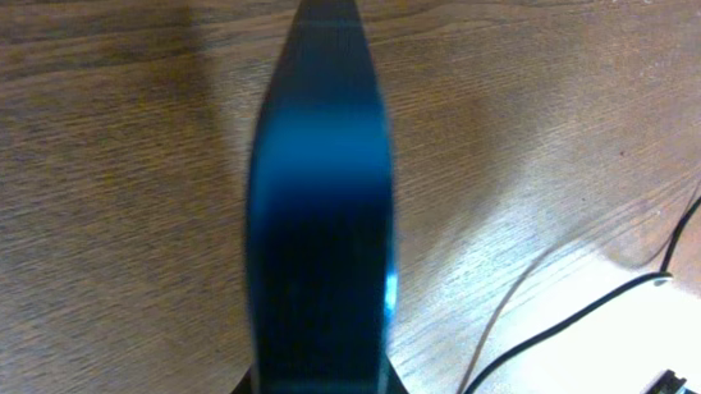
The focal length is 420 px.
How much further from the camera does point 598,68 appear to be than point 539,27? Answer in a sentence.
The depth offset of point 598,68 relative to point 539,27 is 37 millimetres.
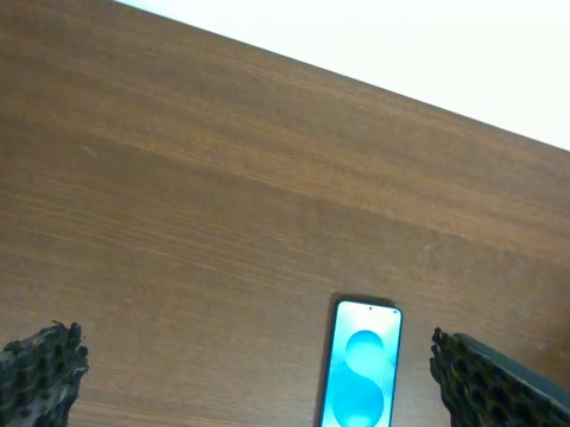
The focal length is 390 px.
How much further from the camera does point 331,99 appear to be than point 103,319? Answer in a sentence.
The depth offset of point 331,99 relative to point 103,319 is 87 millimetres.
